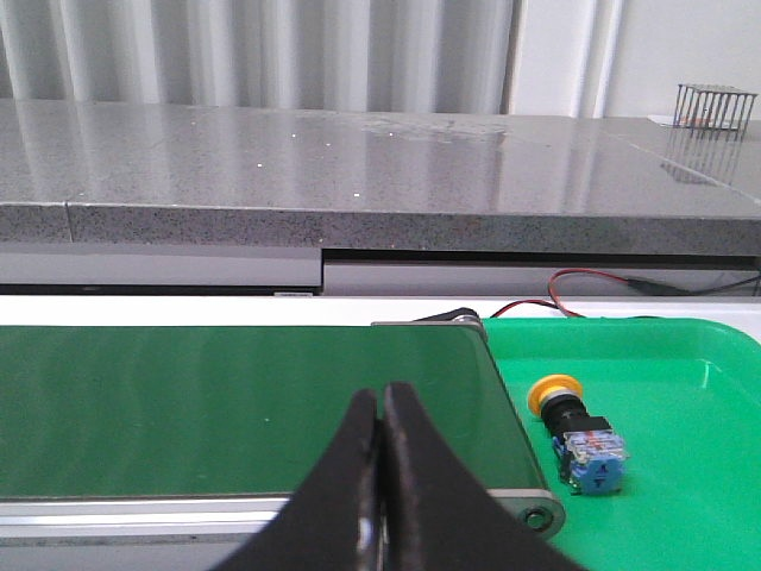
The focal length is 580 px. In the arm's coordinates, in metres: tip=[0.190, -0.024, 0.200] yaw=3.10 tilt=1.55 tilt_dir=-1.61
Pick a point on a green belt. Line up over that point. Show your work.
Green belt: pixel (238, 403)
Going straight down, the gripper lands: below the picture
Gap right in the picture: about -0.077 m
Gap up in the picture: about 0.169 m
Picture right, in the arm's axes = (cos(yaw), sin(yaw)) = (cos(3.10), sin(3.10)) = (-0.999, 0.042)
Picture up, in the arm's axes = (-sin(yaw), cos(yaw)) = (-0.042, -0.999)
Move = gap right * picture right + gap up * picture up = -0.077 * (-0.999, 0.042) + 0.169 * (-0.042, -0.999) = (0.070, -0.172) m
Target = tip + move = (0.190, -0.024) + (0.070, -0.172) = (0.260, -0.196) m
Distance to move = sqrt(0.070^2 + (-0.172)^2) = 0.186 m
Already lined up (within 0.02 m)? 0.186 >= 0.02, so no
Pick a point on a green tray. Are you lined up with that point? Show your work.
Green tray: pixel (690, 393)
Going straight down, the gripper lands: below the picture
Gap right in the picture: about 0.232 m
Gap up in the picture: about 0.286 m
Picture right, in the arm's axes = (cos(yaw), sin(yaw)) = (cos(3.10), sin(3.10)) = (-0.999, 0.042)
Picture up, in the arm's axes = (-sin(yaw), cos(yaw)) = (-0.042, -0.999)
Move = gap right * picture right + gap up * picture up = 0.232 * (-0.999, 0.042) + 0.286 * (-0.042, -0.999) = (-0.244, -0.276) m
Target = tip + move = (0.190, -0.024) + (-0.244, -0.276) = (-0.054, -0.300) m
Distance to move = sqrt((-0.244)^2 + (-0.276)^2) = 0.368 m
Lined up (within 0.02 m)? 0.368 >= 0.02, so no
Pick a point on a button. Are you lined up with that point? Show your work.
Button: pixel (573, 431)
Going straight down, the gripper lands: below the picture
Gap right in the picture: about 0.116 m
Gap up in the picture: about 0.199 m
Picture right, in the arm's axes = (cos(yaw), sin(yaw)) = (cos(3.10), sin(3.10)) = (-0.999, 0.042)
Picture up, in the arm's axes = (-sin(yaw), cos(yaw)) = (-0.042, -0.999)
Move = gap right * picture right + gap up * picture up = 0.116 * (-0.999, 0.042) + 0.199 * (-0.042, -0.999) = (-0.124, -0.194) m
Target = tip + move = (0.190, -0.024) + (-0.124, -0.194) = (0.066, -0.218) m
Distance to move = sqrt((-0.124)^2 + (-0.194)^2) = 0.230 m
Lined up (within 0.02 m)? 0.230 >= 0.02, so no
